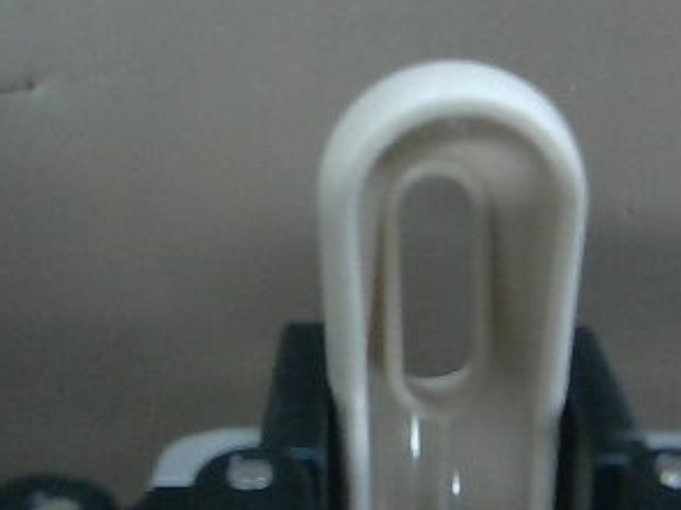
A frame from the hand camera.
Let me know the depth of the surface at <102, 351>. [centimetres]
23.5
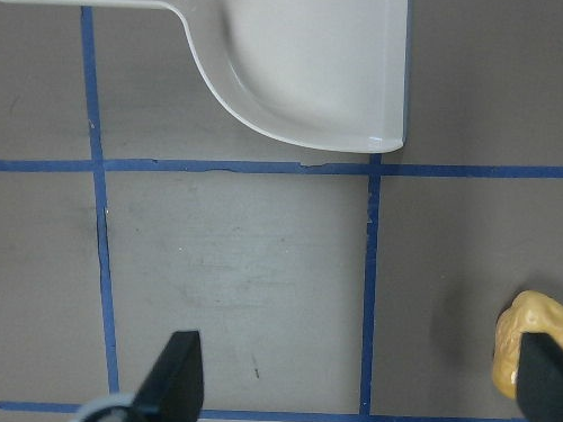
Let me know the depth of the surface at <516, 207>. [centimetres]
43.8
